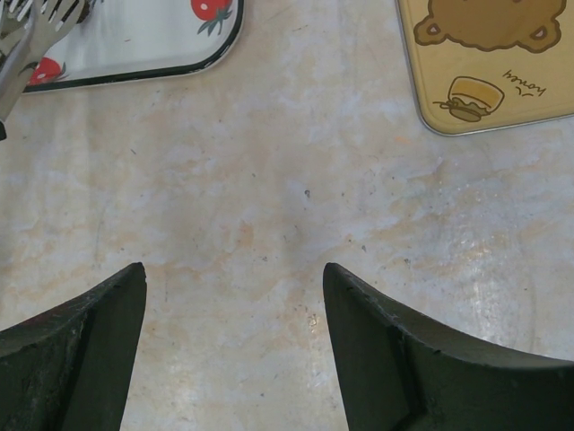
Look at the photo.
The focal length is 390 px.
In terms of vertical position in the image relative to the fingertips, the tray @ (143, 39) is further up.
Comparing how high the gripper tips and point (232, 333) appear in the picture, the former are higher.
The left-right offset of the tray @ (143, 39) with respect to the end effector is 9 centimetres left.
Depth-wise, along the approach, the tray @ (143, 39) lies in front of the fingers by 26 centimetres.
